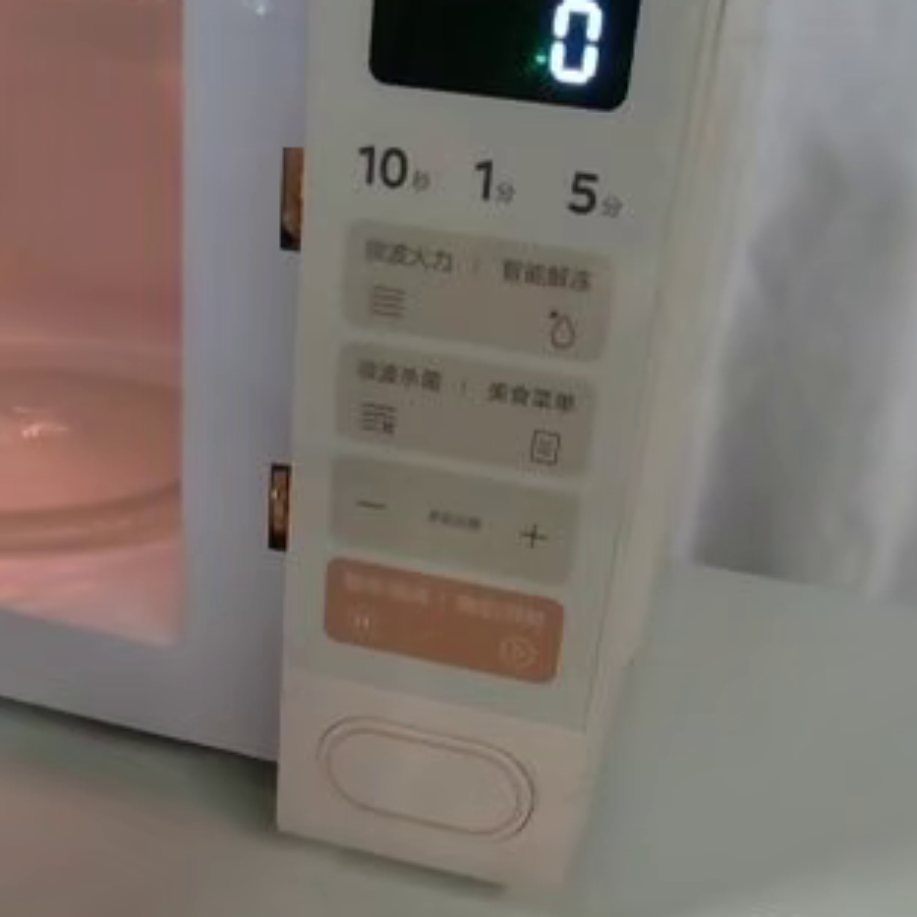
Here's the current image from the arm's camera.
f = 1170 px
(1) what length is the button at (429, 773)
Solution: 0.058 m
